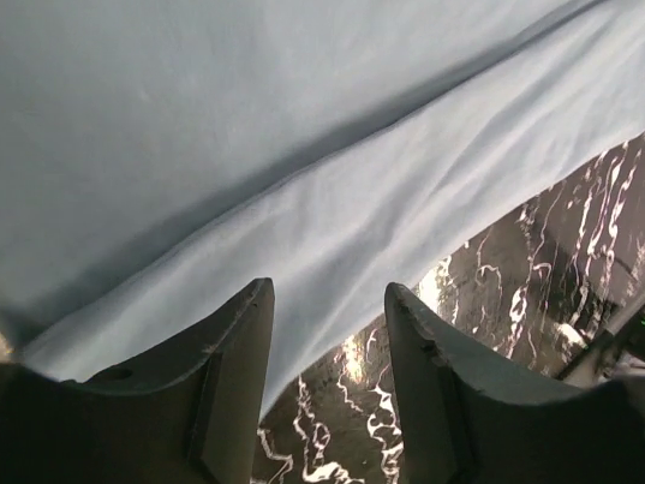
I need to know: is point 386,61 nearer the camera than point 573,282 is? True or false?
true
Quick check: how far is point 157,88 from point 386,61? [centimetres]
10.1 cm
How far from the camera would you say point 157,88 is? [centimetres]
14.9 cm
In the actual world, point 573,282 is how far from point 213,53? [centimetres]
44.4 cm
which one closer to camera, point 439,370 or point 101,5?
point 439,370
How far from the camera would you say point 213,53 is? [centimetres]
15.6 cm
